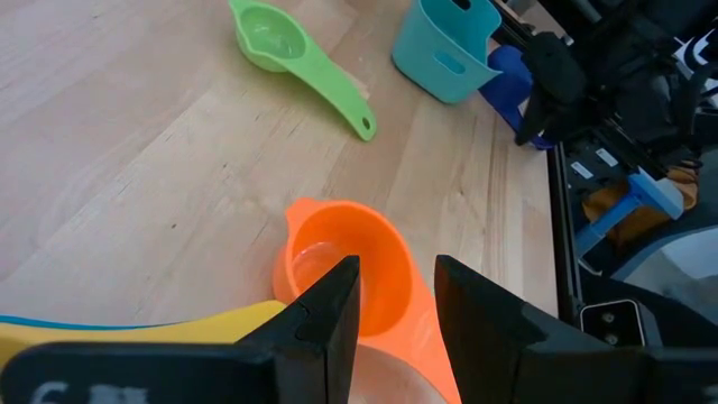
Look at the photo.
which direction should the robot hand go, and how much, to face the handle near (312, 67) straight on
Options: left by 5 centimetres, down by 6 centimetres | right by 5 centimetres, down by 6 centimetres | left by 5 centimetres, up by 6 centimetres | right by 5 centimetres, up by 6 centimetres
left by 5 centimetres, up by 6 centimetres
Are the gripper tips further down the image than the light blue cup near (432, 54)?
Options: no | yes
yes
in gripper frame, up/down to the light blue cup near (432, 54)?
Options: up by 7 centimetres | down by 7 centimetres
up by 7 centimetres
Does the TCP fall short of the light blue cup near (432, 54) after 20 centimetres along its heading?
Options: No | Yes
Yes
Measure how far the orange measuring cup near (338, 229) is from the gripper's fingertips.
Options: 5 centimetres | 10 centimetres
10 centimetres
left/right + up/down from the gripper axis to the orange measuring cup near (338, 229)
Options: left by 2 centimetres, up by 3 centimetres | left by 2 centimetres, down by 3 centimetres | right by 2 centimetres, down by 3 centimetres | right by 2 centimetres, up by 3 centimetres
left by 2 centimetres, down by 3 centimetres
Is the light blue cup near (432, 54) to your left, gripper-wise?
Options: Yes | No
No
